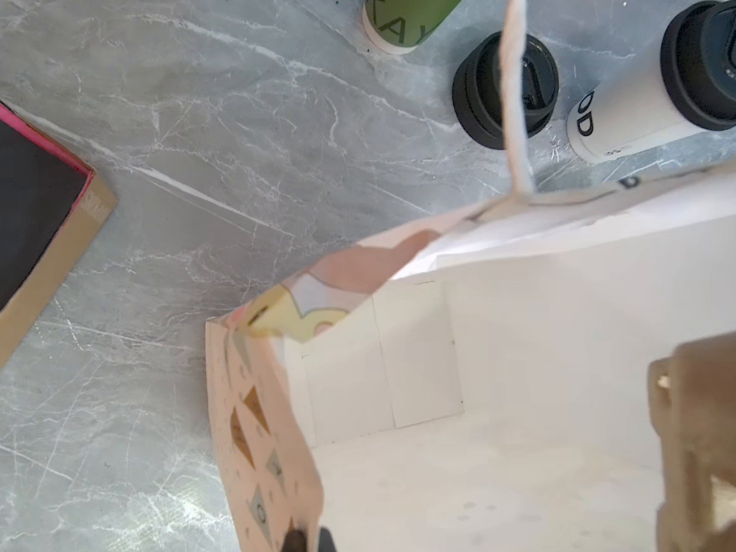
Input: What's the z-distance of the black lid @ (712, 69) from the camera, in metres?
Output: 0.351
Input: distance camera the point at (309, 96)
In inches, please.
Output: 14.7
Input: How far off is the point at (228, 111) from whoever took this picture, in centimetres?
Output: 34.7
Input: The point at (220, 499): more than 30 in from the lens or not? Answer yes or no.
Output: No.
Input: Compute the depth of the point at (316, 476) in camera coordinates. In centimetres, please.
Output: 8.6
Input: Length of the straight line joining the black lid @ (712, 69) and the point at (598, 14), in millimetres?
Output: 182
